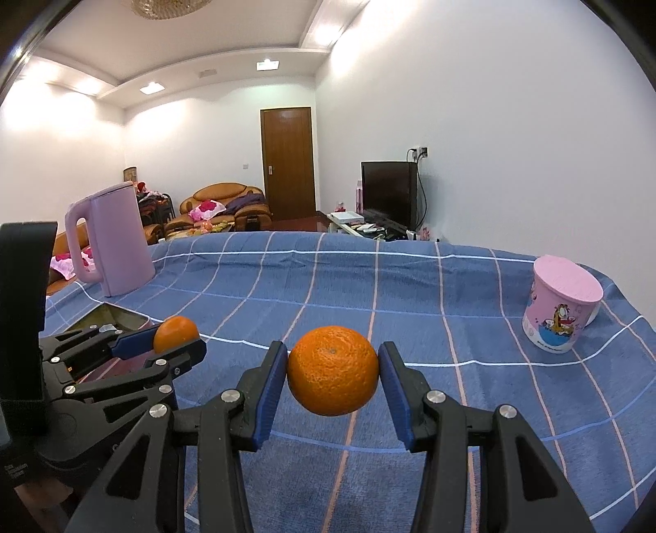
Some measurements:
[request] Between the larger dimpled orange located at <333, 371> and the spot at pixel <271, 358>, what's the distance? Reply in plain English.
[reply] Close to 2.7 cm.
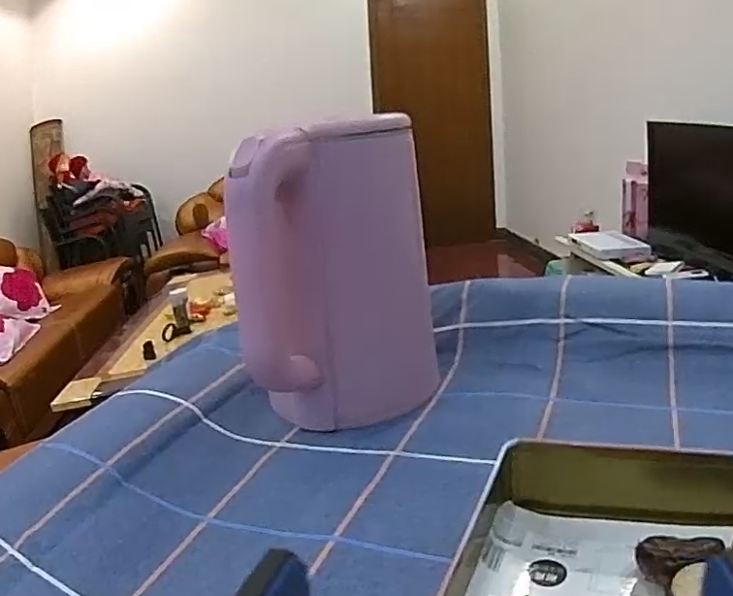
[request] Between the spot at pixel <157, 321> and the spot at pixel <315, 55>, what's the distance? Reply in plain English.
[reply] Close to 277.9 cm.
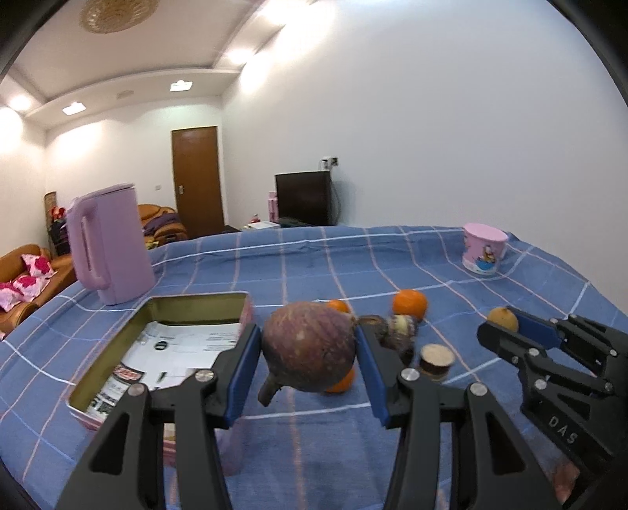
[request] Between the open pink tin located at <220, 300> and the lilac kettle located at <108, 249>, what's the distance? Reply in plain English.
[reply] Close to 25.8 cm.
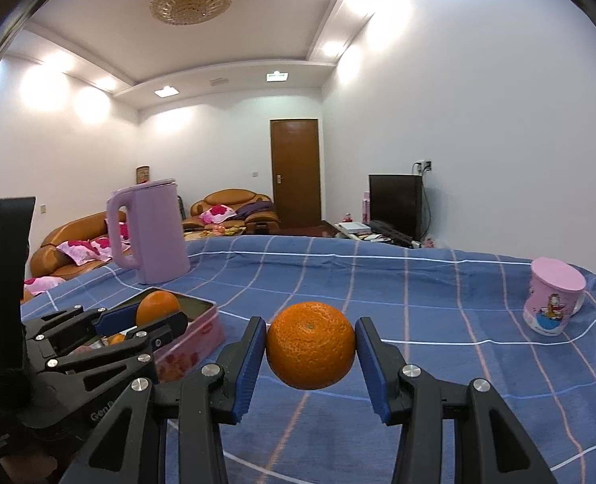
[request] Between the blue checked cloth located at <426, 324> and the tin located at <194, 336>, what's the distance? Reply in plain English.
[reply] Close to 28.3 cm.
